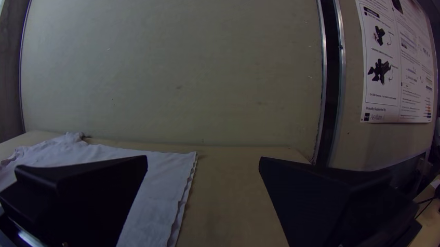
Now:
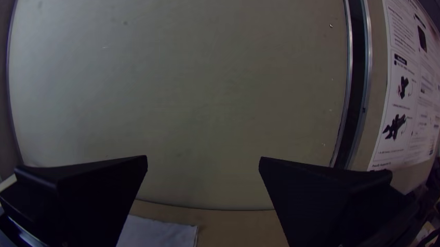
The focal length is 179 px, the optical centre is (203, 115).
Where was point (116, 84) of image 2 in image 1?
[128, 33]
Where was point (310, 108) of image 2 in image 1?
[291, 44]
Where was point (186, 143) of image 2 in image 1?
[186, 75]
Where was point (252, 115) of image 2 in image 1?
[240, 48]
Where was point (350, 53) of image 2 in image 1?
[319, 4]
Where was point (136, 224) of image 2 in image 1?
[134, 154]
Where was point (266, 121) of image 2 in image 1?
[253, 52]
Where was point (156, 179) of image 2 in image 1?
[157, 117]
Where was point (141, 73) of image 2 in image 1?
[150, 22]
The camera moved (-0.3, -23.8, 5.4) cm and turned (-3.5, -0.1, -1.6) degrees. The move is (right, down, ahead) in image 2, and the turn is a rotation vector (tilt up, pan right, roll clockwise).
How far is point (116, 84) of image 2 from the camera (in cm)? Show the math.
In image 1: (128, 33)
Lens distortion: too large to triangulate
Depth by eye ≈ 46.3 cm
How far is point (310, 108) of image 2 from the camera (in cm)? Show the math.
In image 1: (291, 44)
Lens distortion: too large to triangulate
Depth by eye ≈ 43.3 cm
